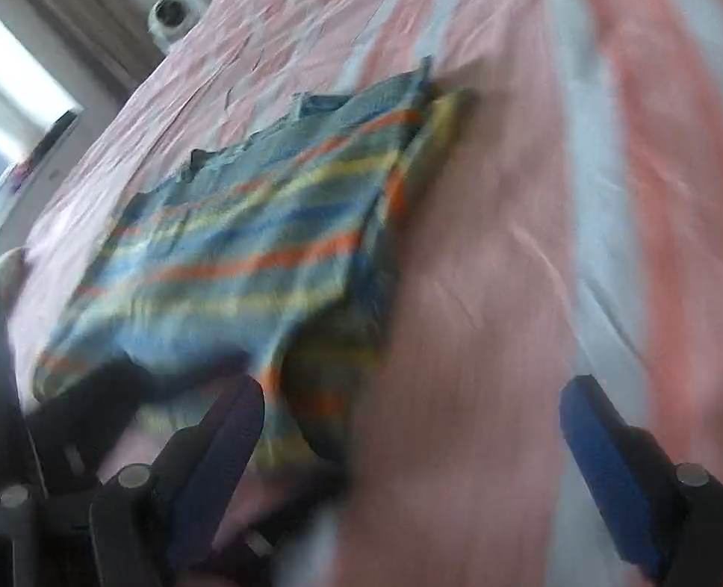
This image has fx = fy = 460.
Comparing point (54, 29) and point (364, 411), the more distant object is point (54, 29).
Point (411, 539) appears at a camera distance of 14.3 centimeters.
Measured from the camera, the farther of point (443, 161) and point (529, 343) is point (443, 161).
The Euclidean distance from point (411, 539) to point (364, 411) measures 5.8 centimeters.
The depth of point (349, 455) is 17.5 centimeters.
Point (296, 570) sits 15.6 centimeters from the camera.
